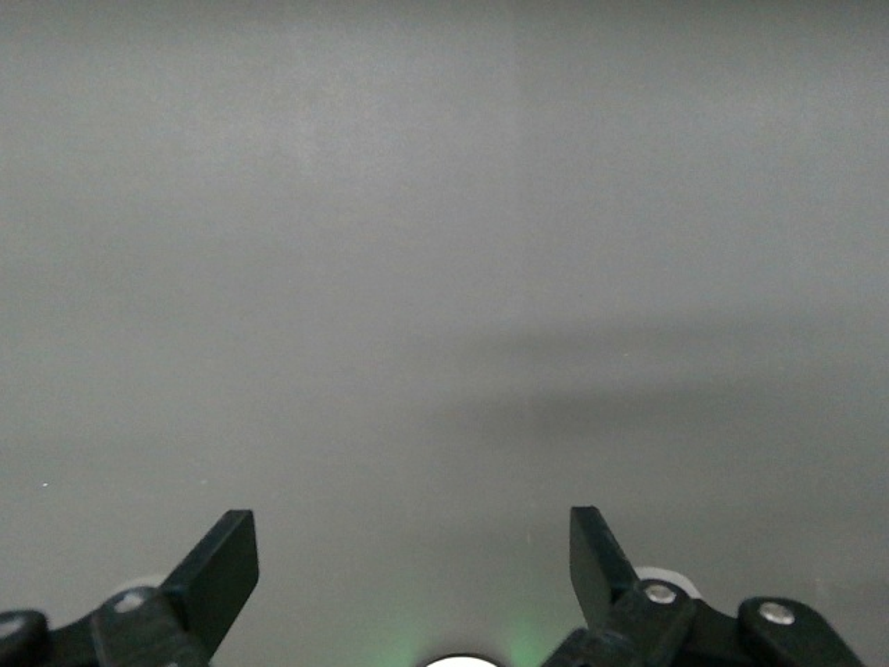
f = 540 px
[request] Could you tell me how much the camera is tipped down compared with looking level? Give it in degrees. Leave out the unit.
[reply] 78
